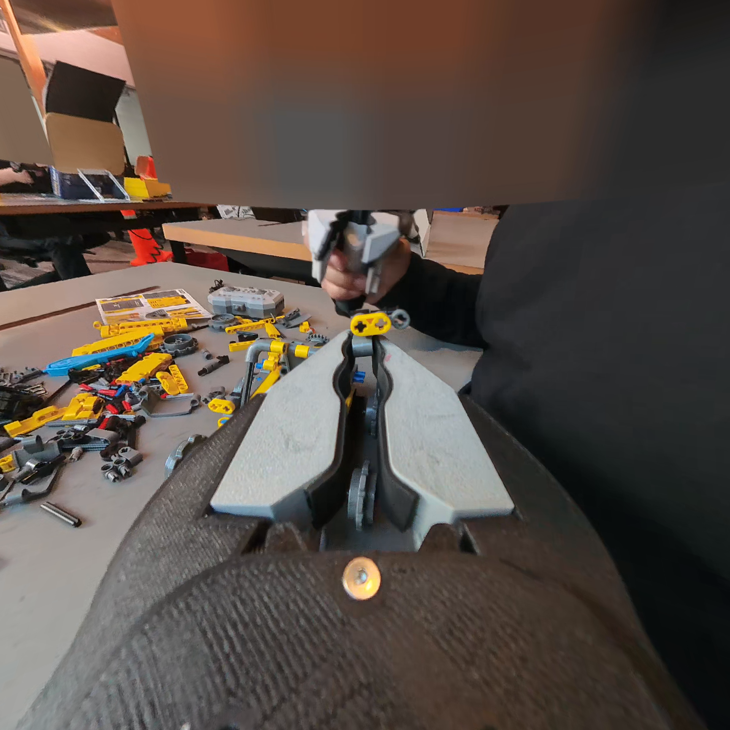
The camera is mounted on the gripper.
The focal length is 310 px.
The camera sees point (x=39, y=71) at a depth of 451.8 centimetres.
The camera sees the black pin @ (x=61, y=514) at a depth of 18.3 centimetres.
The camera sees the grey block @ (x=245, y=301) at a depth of 44.7 centimetres.
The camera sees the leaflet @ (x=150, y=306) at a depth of 49.2 centimetres.
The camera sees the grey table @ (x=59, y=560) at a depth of 16.5 centimetres.
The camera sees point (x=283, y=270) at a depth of 68.9 centimetres.
